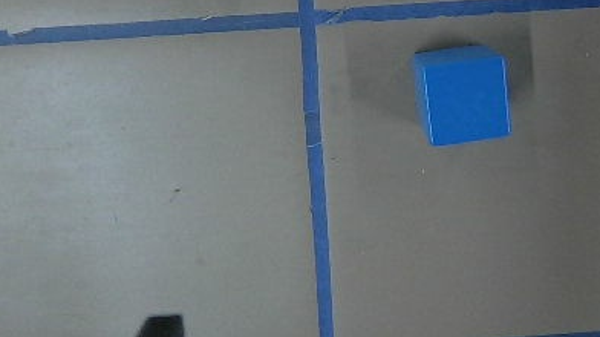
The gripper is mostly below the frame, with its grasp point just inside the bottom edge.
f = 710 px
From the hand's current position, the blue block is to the right.
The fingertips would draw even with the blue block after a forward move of two hundred fifty-seven millimetres.
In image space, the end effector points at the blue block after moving up.
